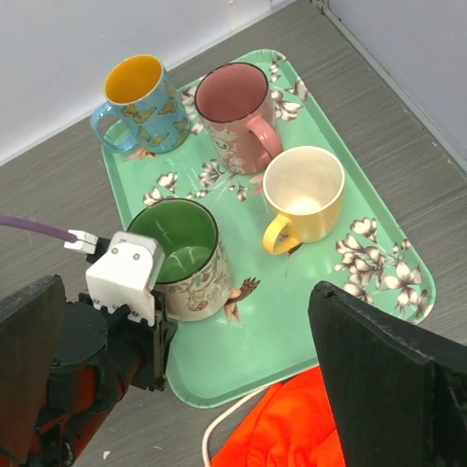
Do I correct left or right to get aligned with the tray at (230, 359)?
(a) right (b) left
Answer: a
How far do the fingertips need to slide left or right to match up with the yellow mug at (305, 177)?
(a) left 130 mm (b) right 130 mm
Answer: b
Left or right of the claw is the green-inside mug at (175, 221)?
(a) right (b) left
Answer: b
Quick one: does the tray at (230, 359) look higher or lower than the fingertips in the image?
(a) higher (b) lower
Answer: b
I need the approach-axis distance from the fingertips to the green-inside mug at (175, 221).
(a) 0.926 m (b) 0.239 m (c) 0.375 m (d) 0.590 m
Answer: b
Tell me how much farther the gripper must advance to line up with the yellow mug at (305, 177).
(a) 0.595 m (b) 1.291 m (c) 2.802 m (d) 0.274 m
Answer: d
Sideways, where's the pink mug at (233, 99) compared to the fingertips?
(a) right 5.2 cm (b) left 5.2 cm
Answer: a
